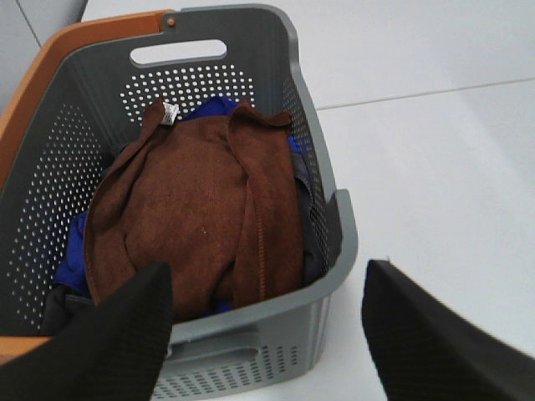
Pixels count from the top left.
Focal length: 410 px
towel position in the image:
(193, 216)
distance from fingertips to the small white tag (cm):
43.1
